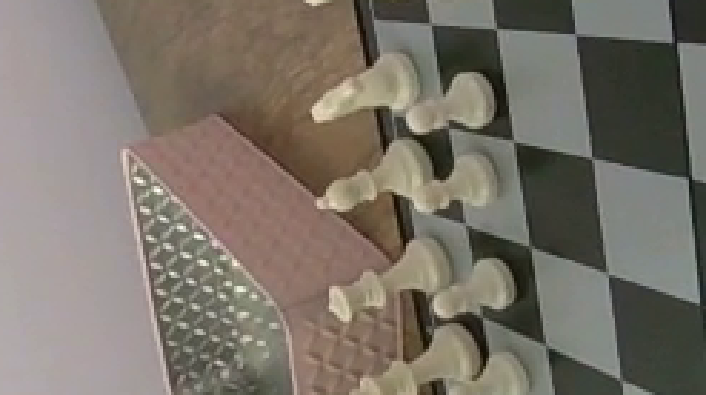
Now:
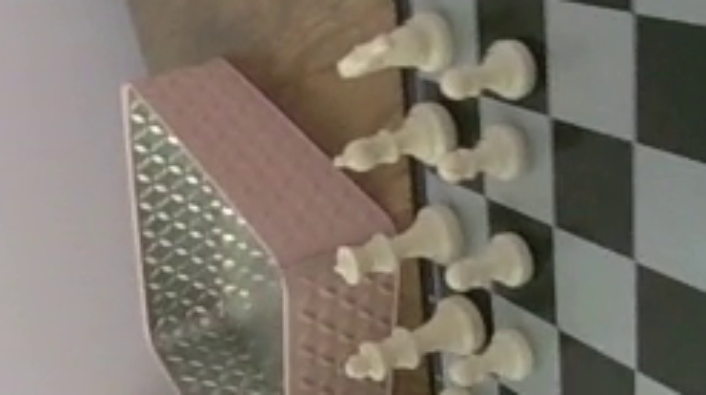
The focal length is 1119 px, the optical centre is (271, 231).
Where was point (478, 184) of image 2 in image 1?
[456, 213]
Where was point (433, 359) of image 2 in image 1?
[435, 388]
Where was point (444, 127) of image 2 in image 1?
[419, 161]
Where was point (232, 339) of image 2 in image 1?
[253, 389]
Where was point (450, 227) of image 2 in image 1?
[435, 258]
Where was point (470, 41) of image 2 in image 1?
[433, 77]
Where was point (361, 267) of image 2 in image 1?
[352, 304]
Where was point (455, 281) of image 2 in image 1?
[442, 310]
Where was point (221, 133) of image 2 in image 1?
[218, 187]
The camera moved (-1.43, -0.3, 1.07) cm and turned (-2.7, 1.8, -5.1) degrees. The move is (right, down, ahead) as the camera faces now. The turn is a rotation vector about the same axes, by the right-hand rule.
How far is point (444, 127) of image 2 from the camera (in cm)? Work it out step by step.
Same point in image 1: (419, 161)
Lens distortion: small
With the camera's turn undone = (419, 161) rotated by (2.7, -1.8, 5.1) degrees = (392, 120)
Shift in x = 392 − 444 = -52 px
Pixels from centre = 392 − 271 = 121 px
Depth = (focal length × move right − pixels from centre × move ahead) / shift = (1119 × (-1.43) − 121 × 1.07) / (-52) = (-1600.17 − 129.47) / (-52) = -1729.64 / (-52) = 33.3 cm
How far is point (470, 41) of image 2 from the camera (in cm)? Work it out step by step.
Same point in image 1: (433, 77)
Lens distortion: small
With the camera's turn undone = (433, 77) rotated by (2.7, -1.8, 5.1) degrees = (414, 37)
Shift in x = 414 − 470 = -56 px
Pixels from centre = 414 − 271 = 143 px
Depth = (focal length × move right − pixels from centre × move ahead) / shift = (1119 × (-1.43) − 143 × 1.07) / (-56) = (-1600.17 − 153.01) / (-56) = -1753.18 / (-56) = 31.3 cm
